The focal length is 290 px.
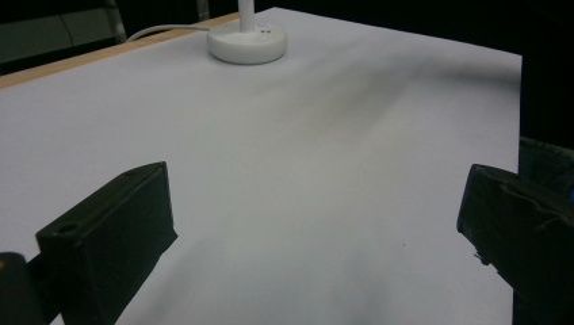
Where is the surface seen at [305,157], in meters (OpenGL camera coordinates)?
(0.016, 0.004, -0.254)

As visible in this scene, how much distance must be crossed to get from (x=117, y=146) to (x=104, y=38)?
6.581ft

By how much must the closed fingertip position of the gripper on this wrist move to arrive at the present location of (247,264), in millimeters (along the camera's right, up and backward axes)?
(-33, -53, -60)

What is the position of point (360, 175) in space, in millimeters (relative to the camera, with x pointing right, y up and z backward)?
(60, -10, -239)

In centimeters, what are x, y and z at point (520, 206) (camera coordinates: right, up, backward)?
(4.7, -0.9, -5.9)

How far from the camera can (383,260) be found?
17.9cm

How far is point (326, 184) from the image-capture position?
229 millimetres

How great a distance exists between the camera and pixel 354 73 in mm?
397

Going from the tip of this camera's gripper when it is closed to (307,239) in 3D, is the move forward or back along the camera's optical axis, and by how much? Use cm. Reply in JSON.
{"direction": "forward", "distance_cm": 7.6}

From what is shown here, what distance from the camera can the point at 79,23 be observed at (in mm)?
1702

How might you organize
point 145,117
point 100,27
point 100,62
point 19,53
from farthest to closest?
point 100,27, point 19,53, point 100,62, point 145,117

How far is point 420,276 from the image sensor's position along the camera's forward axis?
171 mm

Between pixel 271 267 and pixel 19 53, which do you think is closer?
pixel 271 267

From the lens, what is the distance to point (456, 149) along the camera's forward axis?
10.65 inches

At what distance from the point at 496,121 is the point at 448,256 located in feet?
0.68

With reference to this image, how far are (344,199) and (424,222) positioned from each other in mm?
57

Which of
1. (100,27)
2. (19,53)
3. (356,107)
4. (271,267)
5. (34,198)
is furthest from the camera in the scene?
(100,27)

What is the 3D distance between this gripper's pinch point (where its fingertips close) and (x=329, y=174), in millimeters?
128

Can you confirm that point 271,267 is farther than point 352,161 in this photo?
No

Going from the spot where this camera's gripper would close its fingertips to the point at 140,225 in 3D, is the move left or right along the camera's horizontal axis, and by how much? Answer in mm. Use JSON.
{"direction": "left", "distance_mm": 47}

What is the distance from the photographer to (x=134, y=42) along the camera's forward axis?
52.6 cm

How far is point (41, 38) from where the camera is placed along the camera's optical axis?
63.33 inches

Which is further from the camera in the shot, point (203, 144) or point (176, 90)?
point (176, 90)

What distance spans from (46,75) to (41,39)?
172.5 cm

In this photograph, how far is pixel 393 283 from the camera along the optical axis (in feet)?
0.55

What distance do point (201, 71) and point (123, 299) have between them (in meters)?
0.36

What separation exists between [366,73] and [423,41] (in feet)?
0.65
